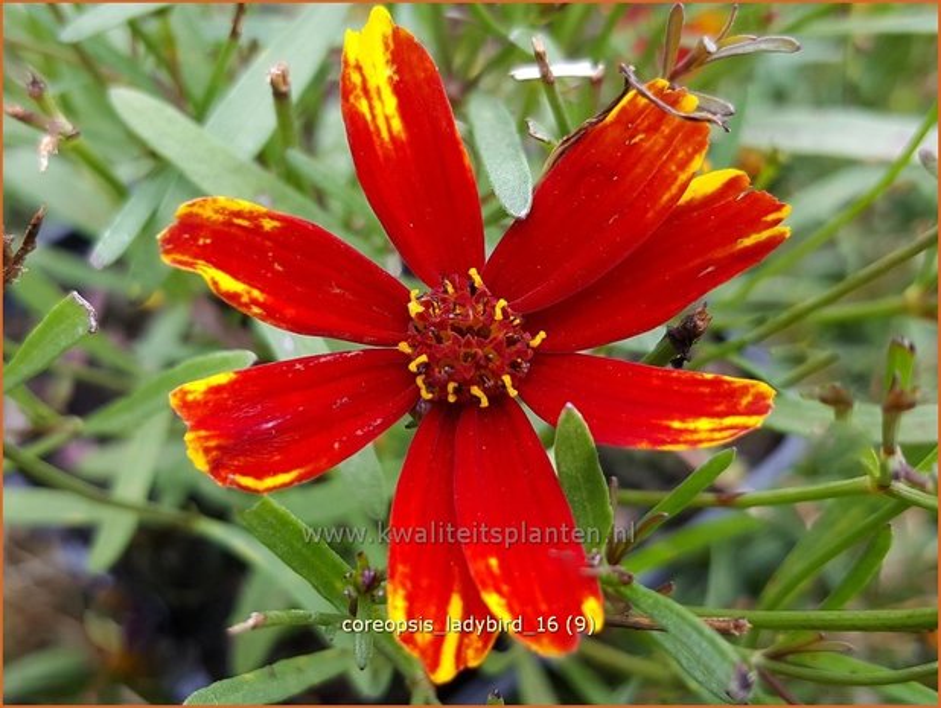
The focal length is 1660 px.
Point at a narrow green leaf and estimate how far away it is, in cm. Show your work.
Pixel: (204, 154)
Opposite edges: (108, 95), (322, 221)
Size in pixels = sqrt((322 - 108)^2 + (221 - 95)^2) = 248 px
True size: about 1.8 cm
Distance = focal length * true size / size in pixels = 1660 * 1.8 / 248 = 12.0 cm
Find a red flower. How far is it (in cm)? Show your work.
Pixel: (475, 337)
Opposite edges: (279, 487), (685, 95)
Size in pixels = sqrt((685 - 279)^2 + (487 - 95)^2) = 564 px
True size: about 3.6 cm
Distance = focal length * true size / size in pixels = 1660 * 3.6 / 564 = 10.6 cm
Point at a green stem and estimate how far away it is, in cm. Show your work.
Pixel: (755, 498)
Opposite edges: (618, 501), (871, 489)
Size in pixels = sqrt((871 - 618)^2 + (501 - 489)^2) = 253 px
True size: about 1.6 cm
Distance = focal length * true size / size in pixels = 1660 * 1.6 / 253 = 10.5 cm
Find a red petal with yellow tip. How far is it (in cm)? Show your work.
Pixel: (410, 149)
Opposite edges: (373, 9), (449, 274)
Size in pixels = sqrt((449 - 373)^2 + (274 - 9)^2) = 276 px
True size: about 1.8 cm
Distance = focal length * true size / size in pixels = 1660 * 1.8 / 276 = 10.8 cm
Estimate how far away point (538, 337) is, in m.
0.110
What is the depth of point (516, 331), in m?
0.111
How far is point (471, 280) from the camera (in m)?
0.112
